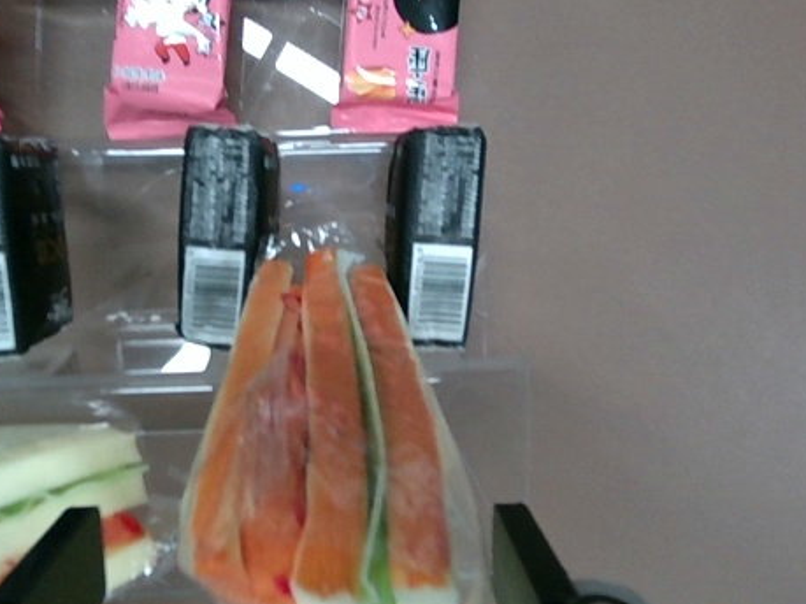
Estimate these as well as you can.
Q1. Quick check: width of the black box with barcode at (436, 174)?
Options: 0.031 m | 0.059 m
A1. 0.031 m

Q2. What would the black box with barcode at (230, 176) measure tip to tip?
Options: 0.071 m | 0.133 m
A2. 0.071 m

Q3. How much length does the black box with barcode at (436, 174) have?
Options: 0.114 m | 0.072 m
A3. 0.072 m

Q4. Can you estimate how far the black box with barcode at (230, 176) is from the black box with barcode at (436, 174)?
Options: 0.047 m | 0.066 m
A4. 0.066 m

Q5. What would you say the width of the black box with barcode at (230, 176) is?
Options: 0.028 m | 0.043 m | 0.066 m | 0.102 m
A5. 0.028 m

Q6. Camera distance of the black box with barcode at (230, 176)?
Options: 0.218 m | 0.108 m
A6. 0.218 m

